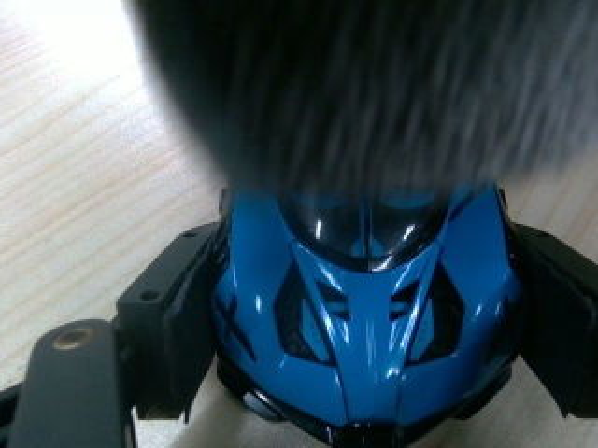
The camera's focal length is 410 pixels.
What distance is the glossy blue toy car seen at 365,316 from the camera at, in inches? ~2.7 inches
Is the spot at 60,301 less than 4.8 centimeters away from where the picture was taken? nope
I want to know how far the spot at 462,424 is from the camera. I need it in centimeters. ~9.2 centimeters
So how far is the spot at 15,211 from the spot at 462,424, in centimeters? ~13.7 centimeters
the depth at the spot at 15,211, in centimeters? ~12.6 centimeters
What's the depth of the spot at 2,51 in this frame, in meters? ~0.163 meters
